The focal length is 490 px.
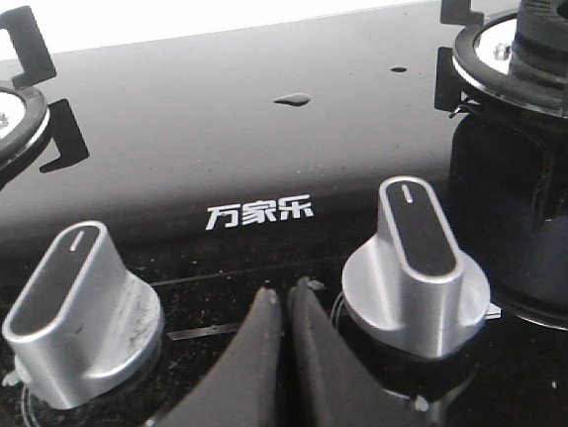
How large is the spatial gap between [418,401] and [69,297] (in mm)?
99

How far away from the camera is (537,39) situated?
0.890 ft

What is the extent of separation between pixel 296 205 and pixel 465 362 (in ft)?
0.32

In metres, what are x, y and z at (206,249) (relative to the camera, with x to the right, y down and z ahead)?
(-0.032, 0.015, 0.201)

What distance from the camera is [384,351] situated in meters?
0.15

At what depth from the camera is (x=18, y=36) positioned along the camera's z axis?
323 mm

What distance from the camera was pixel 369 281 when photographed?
15.1 centimetres

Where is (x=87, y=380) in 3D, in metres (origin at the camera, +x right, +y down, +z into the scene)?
(-0.052, 0.044, 0.132)

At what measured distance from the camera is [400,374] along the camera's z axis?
0.15m

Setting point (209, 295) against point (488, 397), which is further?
point (209, 295)

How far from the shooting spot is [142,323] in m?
0.15

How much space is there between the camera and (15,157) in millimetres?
279

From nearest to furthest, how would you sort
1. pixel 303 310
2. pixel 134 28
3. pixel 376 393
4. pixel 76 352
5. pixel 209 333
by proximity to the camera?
pixel 376 393 → pixel 303 310 → pixel 76 352 → pixel 209 333 → pixel 134 28

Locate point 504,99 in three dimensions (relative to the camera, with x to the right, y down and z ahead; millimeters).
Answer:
(120, -62, 265)

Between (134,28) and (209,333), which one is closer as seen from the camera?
(209,333)

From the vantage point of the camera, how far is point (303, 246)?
0.20 m

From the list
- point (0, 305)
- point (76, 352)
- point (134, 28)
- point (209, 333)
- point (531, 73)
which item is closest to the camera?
point (76, 352)

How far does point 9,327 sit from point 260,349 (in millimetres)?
73

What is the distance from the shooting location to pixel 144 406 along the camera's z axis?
5.88 inches

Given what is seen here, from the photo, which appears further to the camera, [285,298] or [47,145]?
[47,145]

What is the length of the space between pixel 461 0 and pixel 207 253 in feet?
0.85

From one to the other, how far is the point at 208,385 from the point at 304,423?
0.02 meters

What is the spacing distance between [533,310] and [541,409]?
3.5cm
